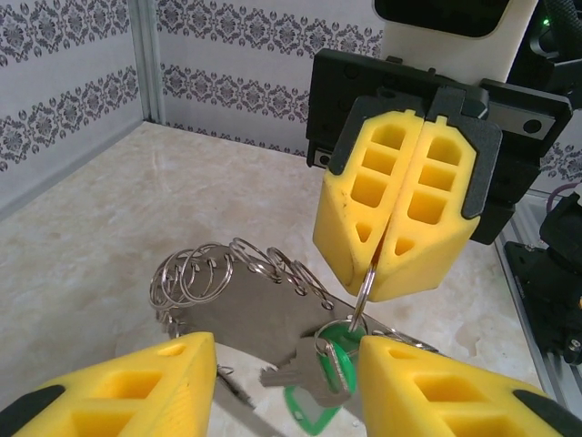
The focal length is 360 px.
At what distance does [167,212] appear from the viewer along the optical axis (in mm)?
545

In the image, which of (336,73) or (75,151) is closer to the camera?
(336,73)

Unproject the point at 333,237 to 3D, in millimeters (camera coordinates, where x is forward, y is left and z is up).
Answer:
(120, -16, -5)

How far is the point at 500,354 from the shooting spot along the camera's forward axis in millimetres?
410

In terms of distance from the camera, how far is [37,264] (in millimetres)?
438

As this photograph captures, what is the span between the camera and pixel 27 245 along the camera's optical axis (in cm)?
46.0

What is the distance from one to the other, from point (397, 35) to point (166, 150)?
616 millimetres

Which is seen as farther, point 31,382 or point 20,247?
point 20,247

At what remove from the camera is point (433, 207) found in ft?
0.38

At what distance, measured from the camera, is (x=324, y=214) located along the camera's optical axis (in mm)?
124

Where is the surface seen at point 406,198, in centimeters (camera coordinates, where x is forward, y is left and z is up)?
(11.3, -3.9, 0.7)

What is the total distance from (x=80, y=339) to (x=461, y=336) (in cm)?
42.8

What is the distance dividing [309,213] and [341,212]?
0.47m

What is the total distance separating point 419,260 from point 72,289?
0.43 m

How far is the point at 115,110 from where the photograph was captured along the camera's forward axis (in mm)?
728

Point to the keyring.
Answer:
(362,299)

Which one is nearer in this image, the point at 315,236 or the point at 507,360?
the point at 315,236

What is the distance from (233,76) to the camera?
0.75m
